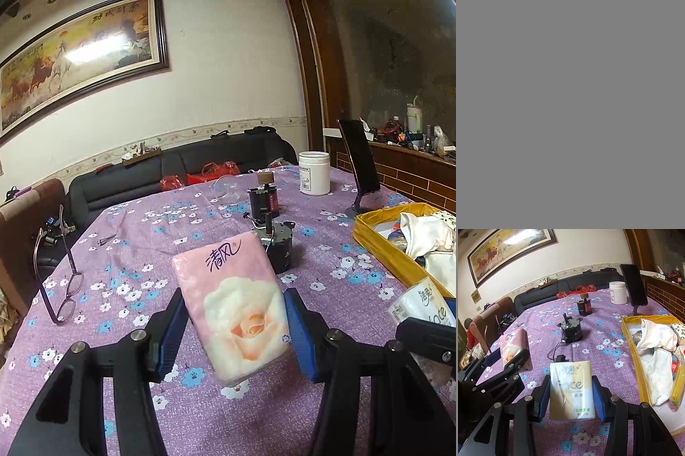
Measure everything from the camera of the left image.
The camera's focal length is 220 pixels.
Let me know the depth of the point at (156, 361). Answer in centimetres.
6.5 cm
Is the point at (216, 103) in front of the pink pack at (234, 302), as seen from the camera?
no
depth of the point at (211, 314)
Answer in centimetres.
10.1 cm
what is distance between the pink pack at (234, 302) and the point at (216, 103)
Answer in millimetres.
1845 mm
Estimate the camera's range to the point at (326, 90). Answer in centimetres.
124.4 cm
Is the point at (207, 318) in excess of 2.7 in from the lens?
yes
